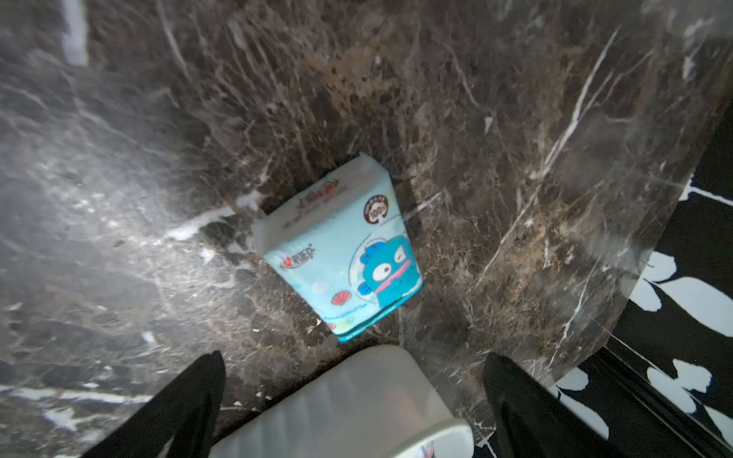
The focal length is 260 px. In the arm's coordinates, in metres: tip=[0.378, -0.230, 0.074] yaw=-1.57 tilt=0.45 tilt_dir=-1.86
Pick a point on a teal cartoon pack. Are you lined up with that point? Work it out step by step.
Teal cartoon pack: at (332, 241)
Going straight down, the gripper lands at: (337, 315)
Error right in the picture ≈ 0.000 m
Error up in the picture ≈ 0.038 m
Picture right, in the arm's axes = (cos(yaw), sin(yaw)) = (cos(-1.57), sin(-1.57)) = (0.001, -1.000)
Picture up, in the arm's axes = (-sin(yaw), cos(yaw)) = (1.000, 0.001)
Move = error right × picture right + error up × picture up = 0.000 × (0.001, -1.000) + 0.038 × (1.000, 0.001) = (0.038, 0.000) m
Target = tip + move = (0.378, -0.230) + (0.038, 0.000) = (0.416, -0.230) m
Distance to move = √(0.038² + 0.000²) = 0.038 m
Lined up (within 0.02 m)? 0.038 ≥ 0.02, so no
